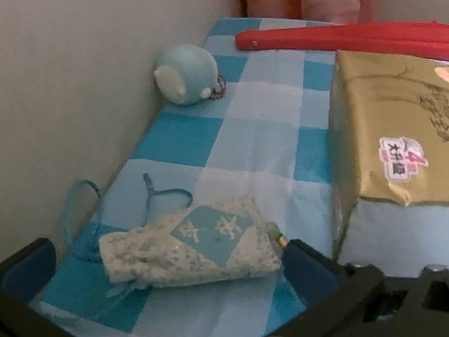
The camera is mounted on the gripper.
Operator: If a laser pointer held at the sachet at (192,251) put its dot on the gold tissue pack, in which direction across the image was it shining, right or left?
Robot: Right.
Operator: With left and right reversed by mistake, which of the sachet at (192,251) or the gold tissue pack would be picked as 'the one on the right'?
Robot: The sachet.
Operator: Turn the image upside down: which of the sachet at (192,251) or the gold tissue pack would now appear higher?
Robot: The sachet.
Operator: If a radar at the camera scanned the scene, which of the sachet at (192,251) or the round teal toy would give the longer echo delay?
Robot: The round teal toy.
